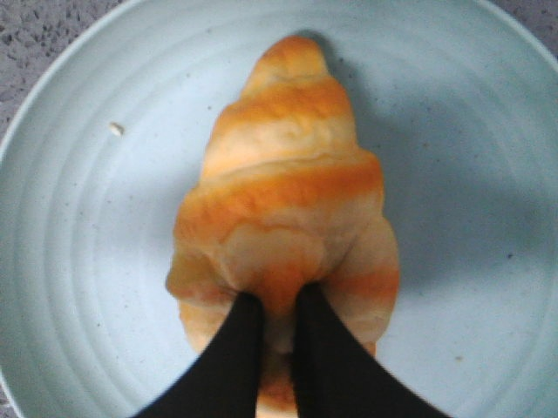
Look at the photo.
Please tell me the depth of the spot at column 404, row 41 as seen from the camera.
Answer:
14.0 centimeters.
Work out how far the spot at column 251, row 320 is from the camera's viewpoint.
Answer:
9.2 centimeters.
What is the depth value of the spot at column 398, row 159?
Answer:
15.3 centimeters.
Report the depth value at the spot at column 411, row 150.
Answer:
15.2 centimeters.
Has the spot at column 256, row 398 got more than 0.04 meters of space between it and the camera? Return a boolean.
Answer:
True
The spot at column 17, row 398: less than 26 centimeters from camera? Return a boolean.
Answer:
True
